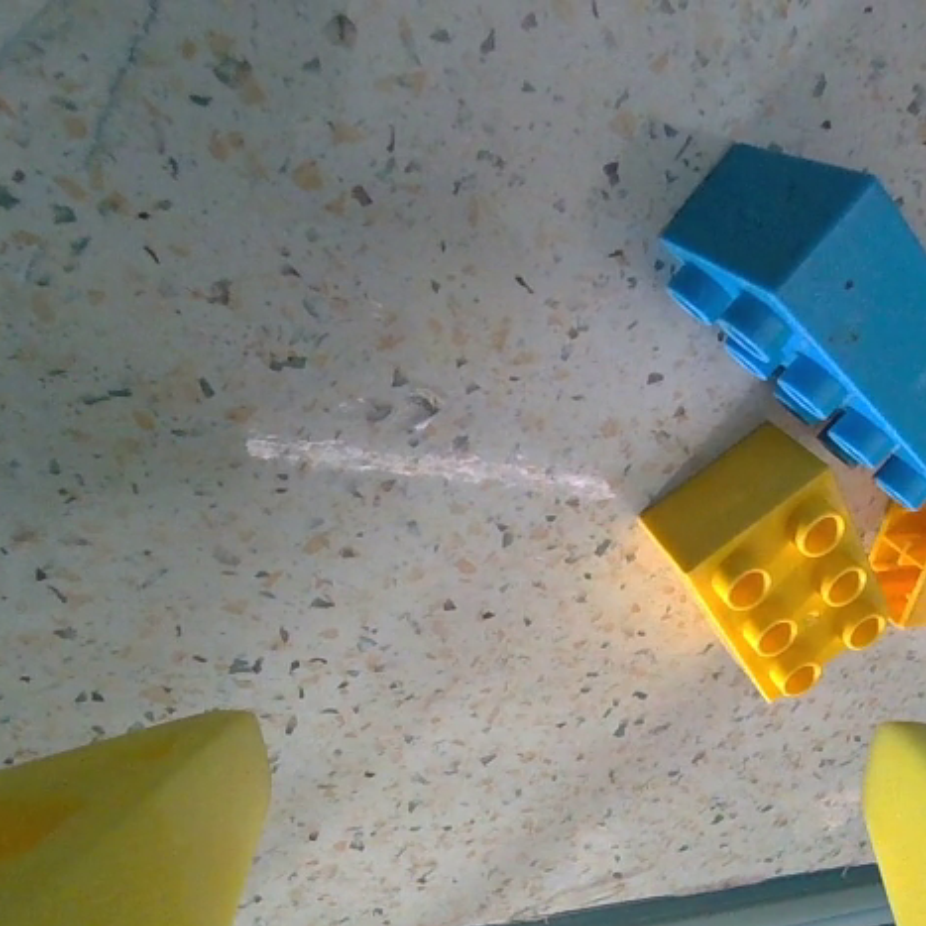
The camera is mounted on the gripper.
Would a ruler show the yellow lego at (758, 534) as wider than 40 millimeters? no
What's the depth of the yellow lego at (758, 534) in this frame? The depth is 135 millimeters.
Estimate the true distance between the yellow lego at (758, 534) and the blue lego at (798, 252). 54 millimeters or so.
